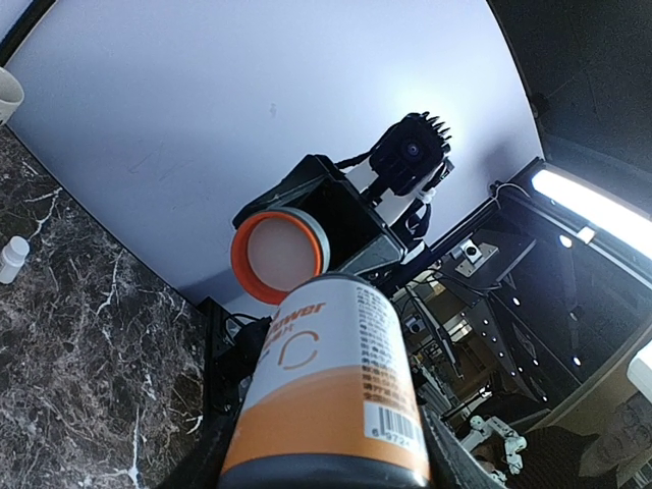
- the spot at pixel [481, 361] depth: 5.173 m
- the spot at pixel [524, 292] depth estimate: 4.681 m
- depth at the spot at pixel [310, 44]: 0.589 m
